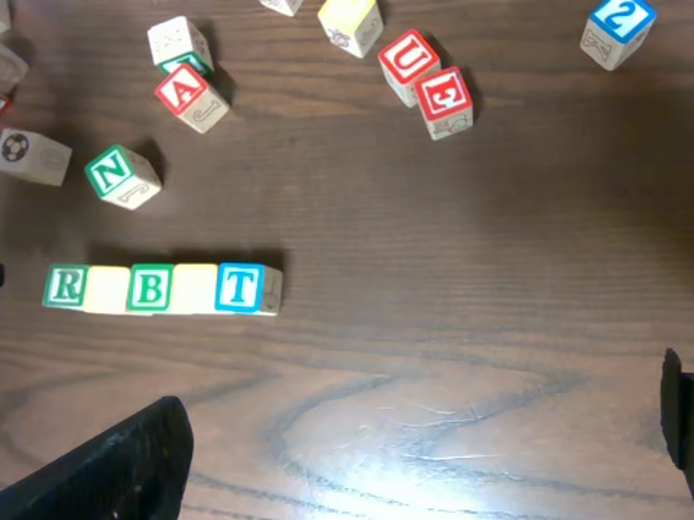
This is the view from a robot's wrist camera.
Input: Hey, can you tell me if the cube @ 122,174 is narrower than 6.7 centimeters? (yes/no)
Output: yes
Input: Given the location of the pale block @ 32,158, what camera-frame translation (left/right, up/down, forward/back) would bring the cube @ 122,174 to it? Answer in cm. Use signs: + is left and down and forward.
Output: (7.3, -1.4, 1.4)
